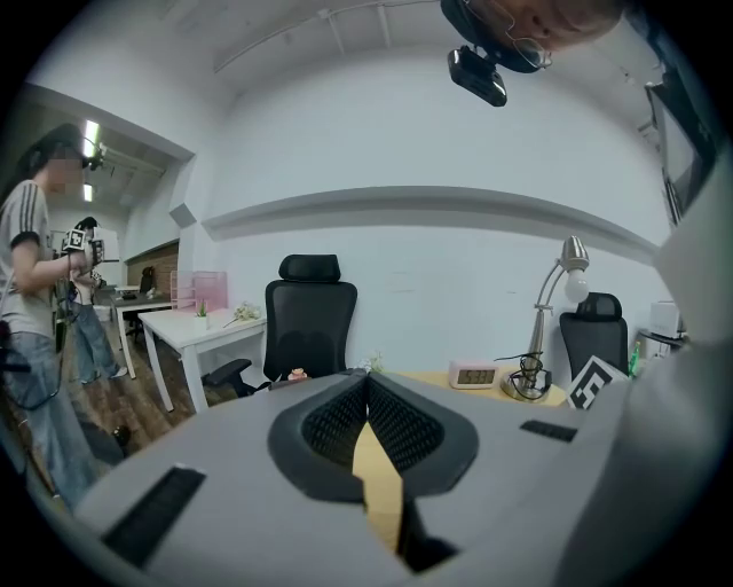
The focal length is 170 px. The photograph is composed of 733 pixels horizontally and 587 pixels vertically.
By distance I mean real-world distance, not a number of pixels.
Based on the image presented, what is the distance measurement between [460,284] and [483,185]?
0.505 meters

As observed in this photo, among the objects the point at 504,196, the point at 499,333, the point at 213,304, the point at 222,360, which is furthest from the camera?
the point at 222,360

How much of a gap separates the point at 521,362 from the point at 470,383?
0.539 feet

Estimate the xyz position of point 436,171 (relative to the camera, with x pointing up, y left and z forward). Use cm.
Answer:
(56.3, -33.3, 68.9)

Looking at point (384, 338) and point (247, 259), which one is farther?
point (247, 259)

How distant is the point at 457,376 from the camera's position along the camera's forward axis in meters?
0.399

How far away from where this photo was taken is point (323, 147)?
80.1cm

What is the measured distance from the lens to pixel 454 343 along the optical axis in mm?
852

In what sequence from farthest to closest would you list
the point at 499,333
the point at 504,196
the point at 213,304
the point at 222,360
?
1. the point at 222,360
2. the point at 213,304
3. the point at 499,333
4. the point at 504,196

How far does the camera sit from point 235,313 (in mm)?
876

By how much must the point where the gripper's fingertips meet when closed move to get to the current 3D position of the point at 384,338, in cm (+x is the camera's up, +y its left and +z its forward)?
(-21.5, -9.1, 82.3)

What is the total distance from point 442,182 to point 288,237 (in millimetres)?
937

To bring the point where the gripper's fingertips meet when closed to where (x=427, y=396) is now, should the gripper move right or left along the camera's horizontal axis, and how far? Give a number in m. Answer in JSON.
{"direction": "right", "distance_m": 0.019}

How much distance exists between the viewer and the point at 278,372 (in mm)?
801

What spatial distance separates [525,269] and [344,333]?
1.034 m

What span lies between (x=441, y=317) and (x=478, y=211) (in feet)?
1.977

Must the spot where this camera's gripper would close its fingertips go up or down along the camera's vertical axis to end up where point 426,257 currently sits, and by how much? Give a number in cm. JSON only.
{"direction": "up", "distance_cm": 22.5}

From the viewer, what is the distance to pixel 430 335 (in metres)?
0.878

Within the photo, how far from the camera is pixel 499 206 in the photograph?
0.748 metres

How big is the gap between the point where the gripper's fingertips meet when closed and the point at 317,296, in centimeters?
82.7

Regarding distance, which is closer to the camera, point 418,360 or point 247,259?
point 418,360

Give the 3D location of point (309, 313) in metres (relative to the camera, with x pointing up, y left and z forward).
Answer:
(-0.121, 0.295, 0.873)

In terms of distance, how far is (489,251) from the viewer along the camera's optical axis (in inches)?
30.88

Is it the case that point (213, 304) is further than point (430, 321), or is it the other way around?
point (213, 304)

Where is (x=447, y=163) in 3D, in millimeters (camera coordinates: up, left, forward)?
(611, -388, 675)

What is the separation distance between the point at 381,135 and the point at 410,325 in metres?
1.028

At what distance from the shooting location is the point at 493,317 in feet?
2.621
